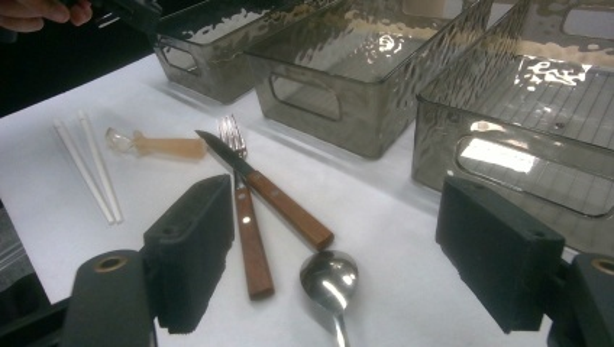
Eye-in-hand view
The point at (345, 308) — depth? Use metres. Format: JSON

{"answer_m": 0.190}

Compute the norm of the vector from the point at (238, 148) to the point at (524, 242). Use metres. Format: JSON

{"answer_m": 0.277}

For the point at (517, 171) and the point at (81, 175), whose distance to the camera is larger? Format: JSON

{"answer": "point at (81, 175)"}

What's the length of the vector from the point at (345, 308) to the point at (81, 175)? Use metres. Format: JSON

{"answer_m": 0.299}

